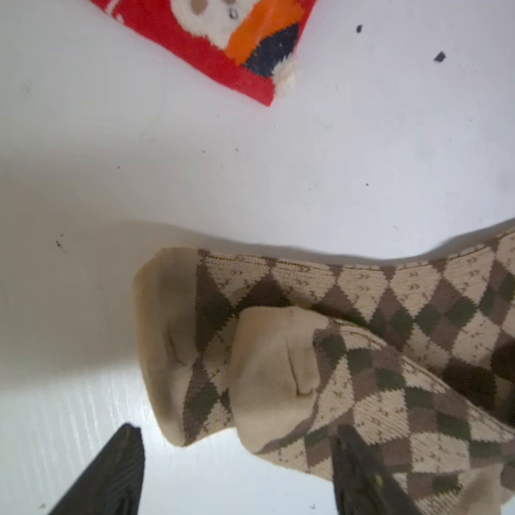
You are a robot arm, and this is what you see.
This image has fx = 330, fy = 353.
Operator: how much left or right till im lined up with the bent diamond sock seen at (224, 9)
[inches]
Robot: 0.2 to the left
Operator: To center the gripper's aim on the bent diamond sock seen at (224, 9), which vertical direction in the camera picture?
Robot: up
Operator: How far should the end effector advance along its axis to be level with the bent diamond sock seen at (224, 9)? [inches] Number only.
Robot: 3.6
